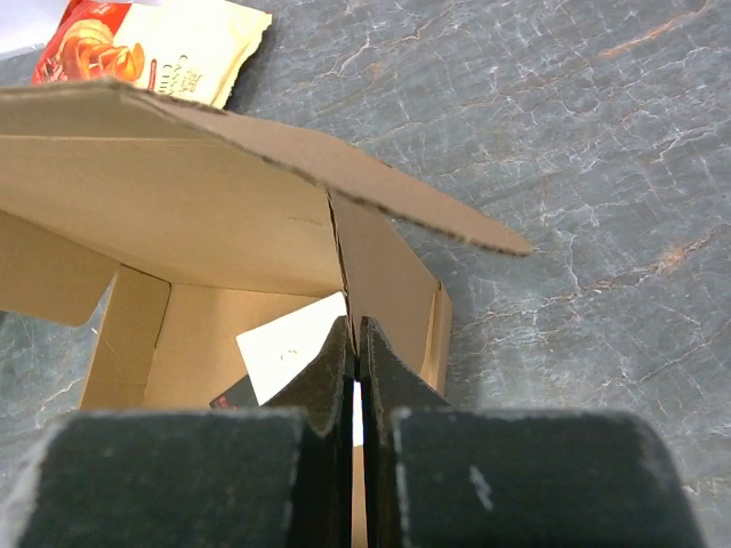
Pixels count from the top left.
- What's the depth of pixel (x=562, y=95) in this frame?
- Close to 0.34m.
- depth of pixel (x=262, y=105)
- Approximately 0.43m.
- Assess if pixel (x=244, y=16) is at a larger distance from the camera than pixel (x=27, y=75).
- No.
- please estimate depth for pixel (x=392, y=89)
- 0.39m.
- Camera-to-pixel (x=270, y=73) range?
- 0.44m.
- Depth reading at pixel (x=544, y=147)?
- The camera is 0.34m from pixel (x=544, y=147).
